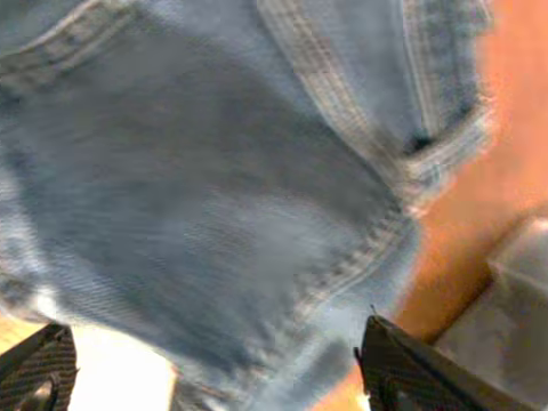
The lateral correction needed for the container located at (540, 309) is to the right.
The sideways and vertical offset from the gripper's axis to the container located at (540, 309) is 25cm to the right and 12cm down.
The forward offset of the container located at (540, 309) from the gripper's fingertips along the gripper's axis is 15cm.
